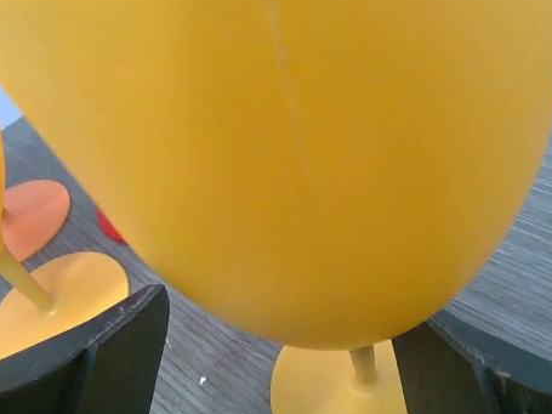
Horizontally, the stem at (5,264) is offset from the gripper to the left.
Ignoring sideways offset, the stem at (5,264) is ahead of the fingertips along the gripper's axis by 1.4 in.
